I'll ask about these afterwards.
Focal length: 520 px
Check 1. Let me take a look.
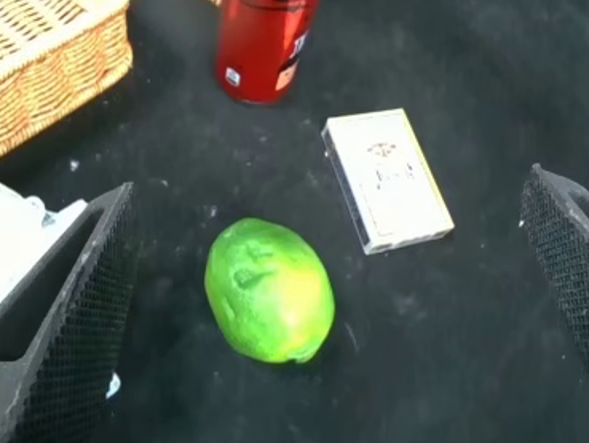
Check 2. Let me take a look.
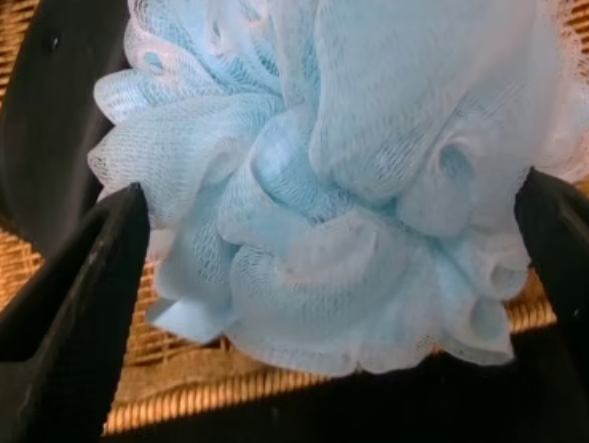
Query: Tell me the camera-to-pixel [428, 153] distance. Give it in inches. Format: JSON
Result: {"result_in": 4.2}
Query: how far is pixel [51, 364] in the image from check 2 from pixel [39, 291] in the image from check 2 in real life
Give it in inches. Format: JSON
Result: {"result_in": 0.6}
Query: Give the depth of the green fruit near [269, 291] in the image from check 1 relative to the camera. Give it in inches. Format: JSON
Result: {"result_in": 10.0}
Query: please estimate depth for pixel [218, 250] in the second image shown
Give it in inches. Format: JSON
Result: {"result_in": 4.7}
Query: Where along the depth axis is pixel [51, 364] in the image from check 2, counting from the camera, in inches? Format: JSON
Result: {"result_in": 2.9}
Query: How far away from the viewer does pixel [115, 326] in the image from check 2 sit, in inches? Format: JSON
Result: {"result_in": 3.9}
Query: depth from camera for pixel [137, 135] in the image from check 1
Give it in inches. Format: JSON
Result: {"result_in": 13.3}
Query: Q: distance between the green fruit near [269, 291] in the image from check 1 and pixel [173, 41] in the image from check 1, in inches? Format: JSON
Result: {"result_in": 8.6}
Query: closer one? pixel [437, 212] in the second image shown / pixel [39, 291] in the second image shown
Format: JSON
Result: {"result": "pixel [39, 291] in the second image shown"}
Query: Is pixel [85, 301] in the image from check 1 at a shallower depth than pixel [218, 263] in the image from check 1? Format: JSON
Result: {"result": true}
